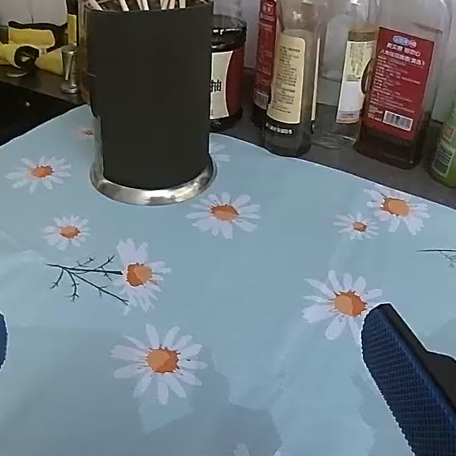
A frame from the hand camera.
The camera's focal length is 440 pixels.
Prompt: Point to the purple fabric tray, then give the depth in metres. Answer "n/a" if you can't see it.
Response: n/a

Prompt: Does the black utensil holder at (148, 91) measure less than 0.2 metres from side to side? Answer yes or no. Answer "n/a" if you can't see it.
Response: yes

Prompt: Where in the image can you see the daisy-print cloth? Answer "n/a" if you can't see it.
Response: (241, 291)

